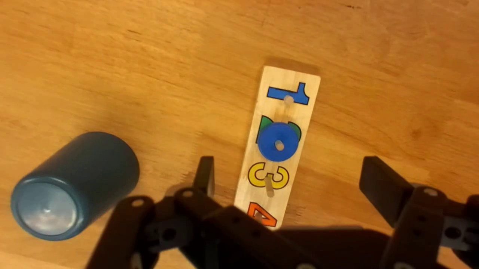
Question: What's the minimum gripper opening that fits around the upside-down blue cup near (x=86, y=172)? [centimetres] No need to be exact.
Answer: about 6 cm

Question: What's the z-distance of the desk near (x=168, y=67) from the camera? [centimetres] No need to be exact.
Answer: about 26 cm

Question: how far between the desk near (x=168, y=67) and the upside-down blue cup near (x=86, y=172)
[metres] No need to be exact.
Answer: about 0.12 m

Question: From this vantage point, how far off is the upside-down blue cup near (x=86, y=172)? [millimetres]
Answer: about 213 mm

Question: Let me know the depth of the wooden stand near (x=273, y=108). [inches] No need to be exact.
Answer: about 10 in

